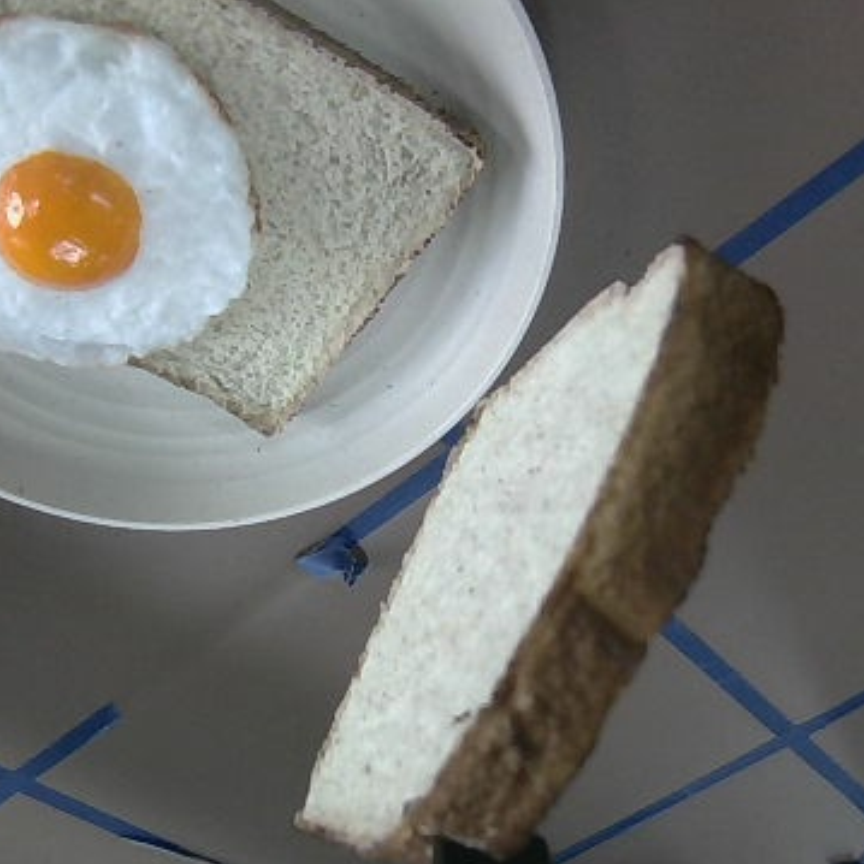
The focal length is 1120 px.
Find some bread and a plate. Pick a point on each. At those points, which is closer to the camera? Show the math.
Bread: pixel (554, 557), depth ≈ 13.3 cm
Plate: pixel (116, 448), depth ≈ 33.5 cm
Depths: 13.3 < 33.5
Answer: bread
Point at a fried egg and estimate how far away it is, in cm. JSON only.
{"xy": [56, 196], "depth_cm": 26.2}
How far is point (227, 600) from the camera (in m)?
0.403
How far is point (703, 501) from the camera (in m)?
0.128
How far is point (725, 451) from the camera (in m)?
0.128
